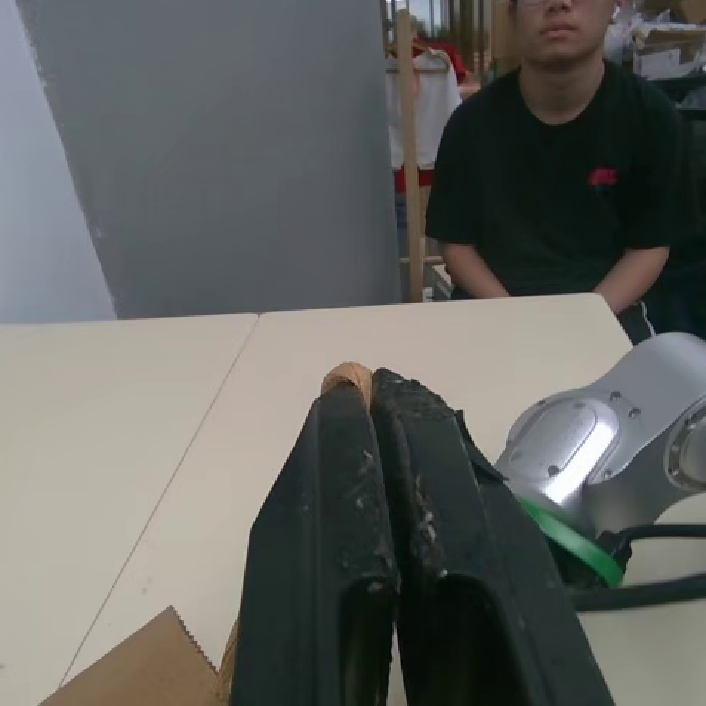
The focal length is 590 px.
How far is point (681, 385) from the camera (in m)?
0.224
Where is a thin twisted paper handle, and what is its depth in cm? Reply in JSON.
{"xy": [353, 372], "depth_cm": 9.7}
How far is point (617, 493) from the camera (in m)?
0.222
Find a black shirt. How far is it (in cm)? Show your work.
Position in the image: (563, 181)
Opposite edges: (432, 192), (688, 169)
Size in pixels = √((688 - 432)² + (192 - 169)²) = 257 px
True size ≈ 39.9 cm
Distance from the camera = focal length × true size / size in pixels = 590 × 39.9 / 257 = 91.6 cm
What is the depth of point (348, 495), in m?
0.063
